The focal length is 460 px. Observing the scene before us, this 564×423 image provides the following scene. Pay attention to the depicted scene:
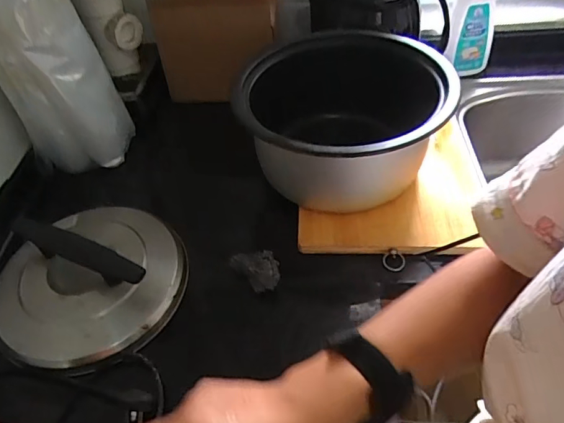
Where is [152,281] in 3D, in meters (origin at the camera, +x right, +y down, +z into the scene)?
(-0.191, 0.103, 0.669)

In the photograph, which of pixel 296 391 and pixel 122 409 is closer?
pixel 296 391

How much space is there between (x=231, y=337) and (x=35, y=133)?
1.573 feet

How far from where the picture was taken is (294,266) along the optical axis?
0.697 m

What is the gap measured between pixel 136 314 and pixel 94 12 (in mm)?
611

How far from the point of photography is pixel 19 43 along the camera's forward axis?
0.641 metres

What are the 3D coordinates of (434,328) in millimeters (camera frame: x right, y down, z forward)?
(108, 83, 333)

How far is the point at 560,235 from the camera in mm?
280

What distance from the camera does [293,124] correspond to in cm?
92.3

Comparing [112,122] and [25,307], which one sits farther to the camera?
[112,122]

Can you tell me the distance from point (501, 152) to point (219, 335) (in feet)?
2.686

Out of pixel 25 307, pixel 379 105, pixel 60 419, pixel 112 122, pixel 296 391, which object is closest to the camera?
pixel 296 391

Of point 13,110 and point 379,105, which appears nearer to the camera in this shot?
point 13,110

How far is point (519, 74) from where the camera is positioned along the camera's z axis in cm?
107.6

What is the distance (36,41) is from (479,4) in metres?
0.844

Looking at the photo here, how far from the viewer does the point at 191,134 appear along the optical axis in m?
1.007

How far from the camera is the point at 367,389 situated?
310 mm

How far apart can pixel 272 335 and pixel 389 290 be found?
18.3cm

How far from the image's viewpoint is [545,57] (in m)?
1.083

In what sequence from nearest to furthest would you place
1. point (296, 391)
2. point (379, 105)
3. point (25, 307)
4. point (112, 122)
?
1. point (296, 391)
2. point (25, 307)
3. point (112, 122)
4. point (379, 105)

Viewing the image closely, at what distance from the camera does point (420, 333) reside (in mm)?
334

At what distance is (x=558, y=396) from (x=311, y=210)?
521 mm

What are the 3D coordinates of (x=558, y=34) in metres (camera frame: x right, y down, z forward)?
(0.637, -0.410, 1.104)
